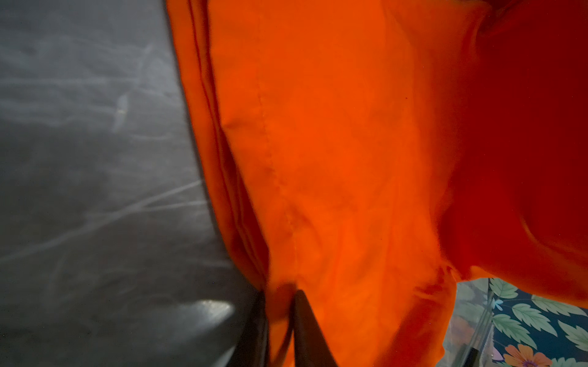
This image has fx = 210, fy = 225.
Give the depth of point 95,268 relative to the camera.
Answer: 2.4 in
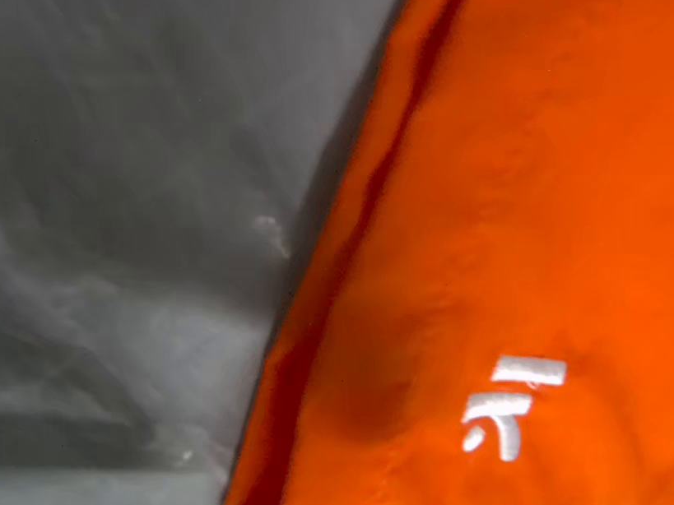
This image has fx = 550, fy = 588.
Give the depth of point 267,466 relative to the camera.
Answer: 4.3 in
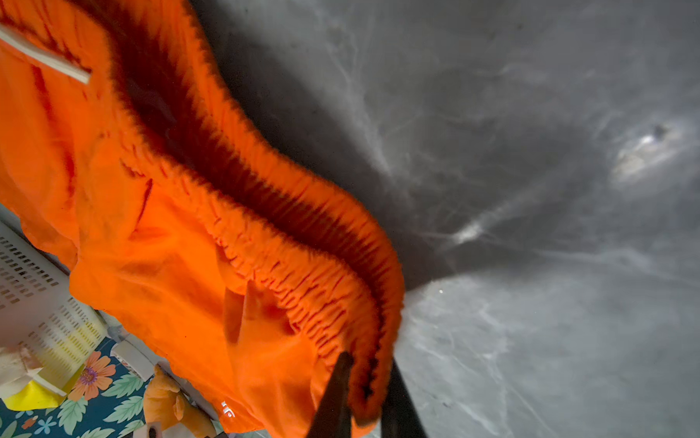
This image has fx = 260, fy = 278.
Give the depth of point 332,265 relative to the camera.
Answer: 3.4 in
